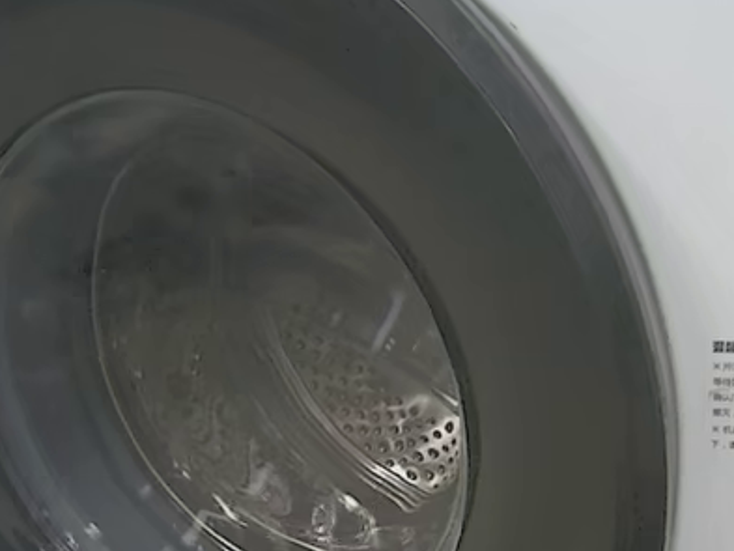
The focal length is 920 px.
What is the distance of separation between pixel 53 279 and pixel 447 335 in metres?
0.250

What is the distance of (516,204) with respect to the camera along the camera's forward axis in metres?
0.325

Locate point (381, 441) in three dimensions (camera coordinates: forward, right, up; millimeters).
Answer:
(455, 7, -82)

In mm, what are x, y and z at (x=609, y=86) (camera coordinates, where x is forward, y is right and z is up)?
(336, 88, 68)

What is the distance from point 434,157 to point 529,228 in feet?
0.149

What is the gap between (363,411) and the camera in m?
0.459

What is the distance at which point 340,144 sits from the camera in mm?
377

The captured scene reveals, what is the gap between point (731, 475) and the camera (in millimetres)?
341

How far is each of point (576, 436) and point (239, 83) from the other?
0.192 meters

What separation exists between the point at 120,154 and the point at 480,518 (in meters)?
0.240

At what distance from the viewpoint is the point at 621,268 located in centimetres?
31.0

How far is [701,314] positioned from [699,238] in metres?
0.029

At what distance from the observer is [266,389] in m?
0.490

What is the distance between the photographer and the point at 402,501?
17.92 inches

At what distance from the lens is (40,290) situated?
53.2 cm

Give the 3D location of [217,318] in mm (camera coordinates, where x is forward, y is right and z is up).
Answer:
(491, -74, -23)

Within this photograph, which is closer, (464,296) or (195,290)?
(464,296)

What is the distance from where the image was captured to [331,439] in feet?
1.560

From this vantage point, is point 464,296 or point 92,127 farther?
point 92,127

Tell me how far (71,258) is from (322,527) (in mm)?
192
